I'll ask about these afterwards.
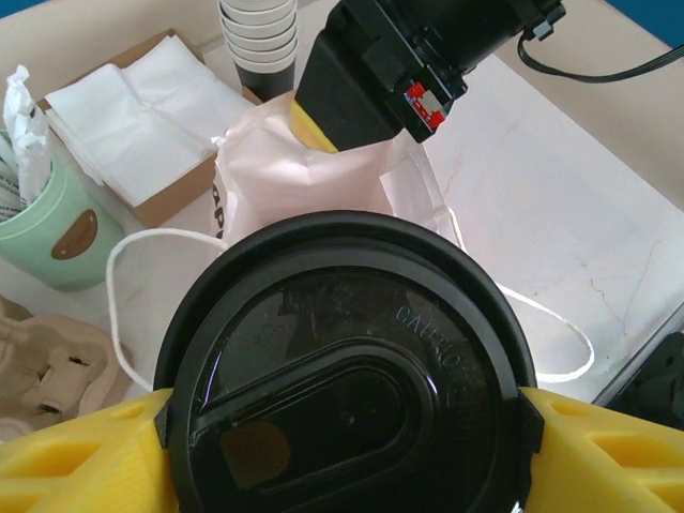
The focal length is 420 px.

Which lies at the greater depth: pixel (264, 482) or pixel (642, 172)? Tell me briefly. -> Pixel (642, 172) is the farther one.
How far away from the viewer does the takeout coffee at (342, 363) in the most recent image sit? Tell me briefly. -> Somewhere near 8.6 cm.
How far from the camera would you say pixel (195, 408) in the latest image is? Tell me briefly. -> I'd say 8.2 cm.
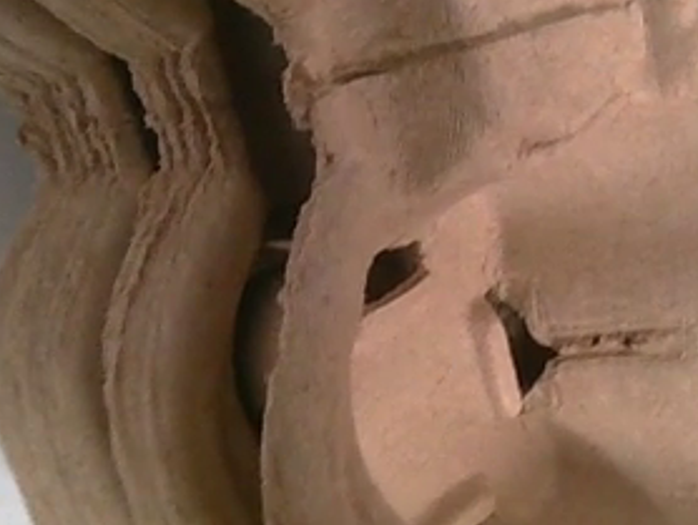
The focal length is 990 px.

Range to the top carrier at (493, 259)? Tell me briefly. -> About 16.1 cm.
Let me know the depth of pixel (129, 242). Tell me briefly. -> 11.3 cm or so.
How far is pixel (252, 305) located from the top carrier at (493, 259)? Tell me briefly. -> That's roughly 6.5 cm.
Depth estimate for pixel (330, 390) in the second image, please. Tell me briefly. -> Somewhere near 9.1 cm.
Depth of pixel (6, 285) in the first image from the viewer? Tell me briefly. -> Maybe 48.0 cm.
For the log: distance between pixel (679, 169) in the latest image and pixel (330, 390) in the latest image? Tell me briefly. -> Straight line: 7.5 cm.
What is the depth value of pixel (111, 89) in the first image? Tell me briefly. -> Somewhere near 53.3 cm.
